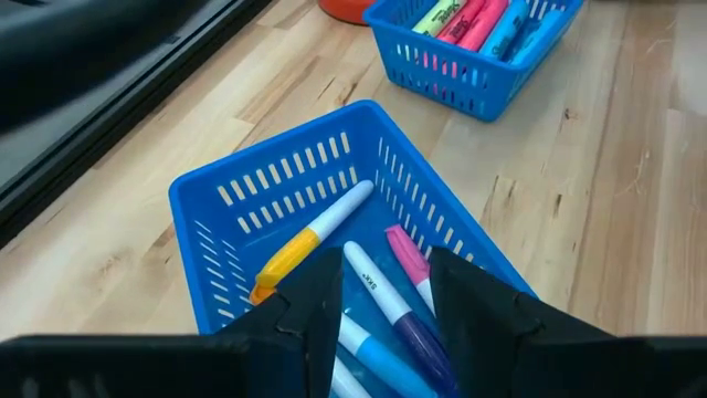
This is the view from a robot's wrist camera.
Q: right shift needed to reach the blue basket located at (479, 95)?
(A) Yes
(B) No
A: (A)
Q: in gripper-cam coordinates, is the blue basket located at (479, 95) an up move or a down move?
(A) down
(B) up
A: (B)
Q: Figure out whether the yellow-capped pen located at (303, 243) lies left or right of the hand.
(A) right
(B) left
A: (B)
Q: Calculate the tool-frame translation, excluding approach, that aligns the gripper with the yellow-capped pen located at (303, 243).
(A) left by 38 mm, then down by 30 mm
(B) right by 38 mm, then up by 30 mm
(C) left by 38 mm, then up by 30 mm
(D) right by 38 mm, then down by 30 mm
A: (A)
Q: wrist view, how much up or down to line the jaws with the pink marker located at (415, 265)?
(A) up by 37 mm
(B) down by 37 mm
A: (B)
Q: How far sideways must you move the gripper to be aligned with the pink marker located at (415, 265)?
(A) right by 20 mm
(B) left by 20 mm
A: (A)
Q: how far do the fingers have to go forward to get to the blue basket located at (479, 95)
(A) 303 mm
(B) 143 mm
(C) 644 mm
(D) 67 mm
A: (B)
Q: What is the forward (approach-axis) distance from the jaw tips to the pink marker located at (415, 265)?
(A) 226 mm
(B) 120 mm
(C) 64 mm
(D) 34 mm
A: (C)
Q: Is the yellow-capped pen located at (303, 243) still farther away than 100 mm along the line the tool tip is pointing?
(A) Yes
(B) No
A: (B)
